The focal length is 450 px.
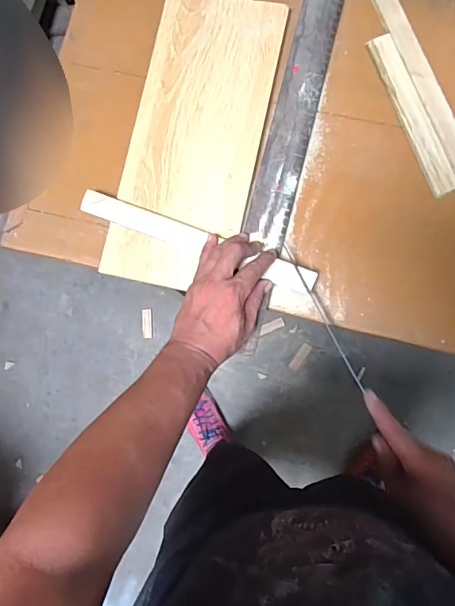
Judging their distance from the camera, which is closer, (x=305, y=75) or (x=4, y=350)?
(x=305, y=75)

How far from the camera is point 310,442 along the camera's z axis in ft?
4.176

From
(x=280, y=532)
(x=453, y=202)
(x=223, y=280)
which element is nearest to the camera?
(x=280, y=532)

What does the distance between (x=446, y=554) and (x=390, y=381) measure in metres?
0.907

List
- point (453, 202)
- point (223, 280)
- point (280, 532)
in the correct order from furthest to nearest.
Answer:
1. point (453, 202)
2. point (223, 280)
3. point (280, 532)

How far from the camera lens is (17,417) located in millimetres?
1379

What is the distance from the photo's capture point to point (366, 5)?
0.551m

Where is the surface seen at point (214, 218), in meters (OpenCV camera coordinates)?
(-0.015, -0.101, 0.535)

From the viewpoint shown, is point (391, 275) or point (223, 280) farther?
point (391, 275)

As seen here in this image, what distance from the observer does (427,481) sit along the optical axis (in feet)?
1.398

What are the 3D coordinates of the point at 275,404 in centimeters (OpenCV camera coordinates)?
(14.0, 29.5, 130.2)

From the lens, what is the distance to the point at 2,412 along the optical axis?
1381 mm

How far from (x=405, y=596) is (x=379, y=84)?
1.715ft

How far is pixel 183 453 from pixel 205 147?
95.3 cm

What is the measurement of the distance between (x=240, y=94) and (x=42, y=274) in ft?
3.419

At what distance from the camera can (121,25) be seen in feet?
1.977

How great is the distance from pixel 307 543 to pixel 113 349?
115.2cm

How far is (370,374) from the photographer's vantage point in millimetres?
1264

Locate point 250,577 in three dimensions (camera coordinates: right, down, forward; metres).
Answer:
(0.015, 0.173, 0.284)

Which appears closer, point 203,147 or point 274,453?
point 203,147

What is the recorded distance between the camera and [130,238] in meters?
0.541

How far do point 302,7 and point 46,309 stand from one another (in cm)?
111.5

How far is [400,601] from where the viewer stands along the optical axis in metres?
0.259
